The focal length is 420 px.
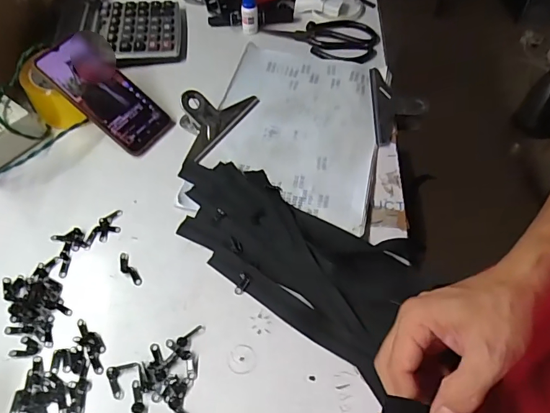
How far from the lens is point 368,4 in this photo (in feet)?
2.374

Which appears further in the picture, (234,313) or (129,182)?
(129,182)

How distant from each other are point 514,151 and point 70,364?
165.7 cm

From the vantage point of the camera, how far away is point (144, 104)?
54.4 cm

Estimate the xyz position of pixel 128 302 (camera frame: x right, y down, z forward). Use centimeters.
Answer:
(-14.7, 9.6, 41.7)

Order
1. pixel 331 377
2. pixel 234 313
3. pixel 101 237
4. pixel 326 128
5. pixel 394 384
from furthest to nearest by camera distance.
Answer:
pixel 326 128 > pixel 101 237 > pixel 234 313 > pixel 331 377 > pixel 394 384

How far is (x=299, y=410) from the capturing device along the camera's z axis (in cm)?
35.4

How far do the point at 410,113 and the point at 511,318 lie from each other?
0.343 m

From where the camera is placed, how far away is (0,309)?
41.2 cm

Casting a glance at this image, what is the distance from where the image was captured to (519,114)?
1.562 meters

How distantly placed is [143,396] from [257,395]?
0.099 metres

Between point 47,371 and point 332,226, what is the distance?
0.995 ft

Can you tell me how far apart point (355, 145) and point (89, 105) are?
330 mm

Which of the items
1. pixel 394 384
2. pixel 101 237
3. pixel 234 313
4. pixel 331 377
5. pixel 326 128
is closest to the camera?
pixel 394 384

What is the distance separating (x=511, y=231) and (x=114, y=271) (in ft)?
4.693

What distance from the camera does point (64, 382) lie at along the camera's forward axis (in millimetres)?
371

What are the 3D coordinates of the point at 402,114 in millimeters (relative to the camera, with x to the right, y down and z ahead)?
(169, -121, 559)

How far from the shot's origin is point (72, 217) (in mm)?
474

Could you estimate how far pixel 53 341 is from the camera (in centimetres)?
39.4

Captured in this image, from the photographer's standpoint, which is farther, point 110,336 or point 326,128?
point 326,128

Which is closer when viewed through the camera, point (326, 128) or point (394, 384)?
point (394, 384)

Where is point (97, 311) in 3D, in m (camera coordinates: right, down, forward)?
(-0.176, 0.103, 0.410)

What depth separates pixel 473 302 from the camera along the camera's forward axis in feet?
0.961
